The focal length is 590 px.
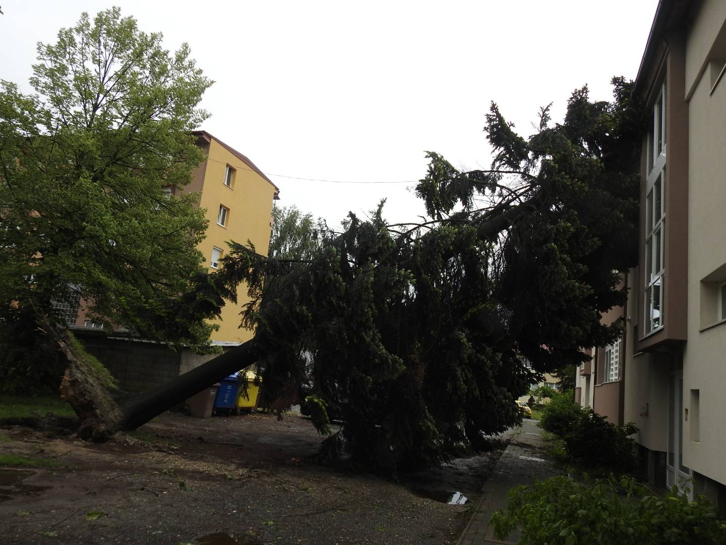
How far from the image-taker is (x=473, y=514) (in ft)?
25.8

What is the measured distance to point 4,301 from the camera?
50.5ft

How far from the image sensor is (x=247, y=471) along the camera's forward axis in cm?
909

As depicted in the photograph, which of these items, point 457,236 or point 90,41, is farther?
point 90,41

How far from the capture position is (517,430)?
2456 cm

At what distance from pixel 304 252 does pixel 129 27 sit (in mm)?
11074

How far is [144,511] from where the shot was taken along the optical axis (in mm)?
6062

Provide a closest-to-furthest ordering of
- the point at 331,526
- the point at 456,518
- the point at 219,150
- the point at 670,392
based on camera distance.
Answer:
the point at 331,526
the point at 456,518
the point at 670,392
the point at 219,150

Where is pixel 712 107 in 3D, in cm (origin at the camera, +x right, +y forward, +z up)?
(485, 821, 229)

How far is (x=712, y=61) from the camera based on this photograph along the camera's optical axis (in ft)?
28.0

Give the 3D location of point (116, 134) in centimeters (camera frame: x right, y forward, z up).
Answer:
(-678, 1628, 380)

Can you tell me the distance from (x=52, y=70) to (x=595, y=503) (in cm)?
1786

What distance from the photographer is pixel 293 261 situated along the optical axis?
11.3 m

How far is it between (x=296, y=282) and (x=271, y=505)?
4.00m

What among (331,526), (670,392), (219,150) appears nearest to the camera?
(331,526)

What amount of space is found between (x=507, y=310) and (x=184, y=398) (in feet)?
21.2

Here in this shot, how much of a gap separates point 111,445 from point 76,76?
11443mm

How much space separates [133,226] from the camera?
48.7ft

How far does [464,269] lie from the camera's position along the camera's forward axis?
36.0 feet

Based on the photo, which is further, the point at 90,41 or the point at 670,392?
the point at 90,41

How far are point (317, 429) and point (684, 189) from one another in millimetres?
7053

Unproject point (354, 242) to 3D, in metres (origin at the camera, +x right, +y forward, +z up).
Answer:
(-0.15, 10.53, 0.53)

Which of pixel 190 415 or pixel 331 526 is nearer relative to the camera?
pixel 331 526
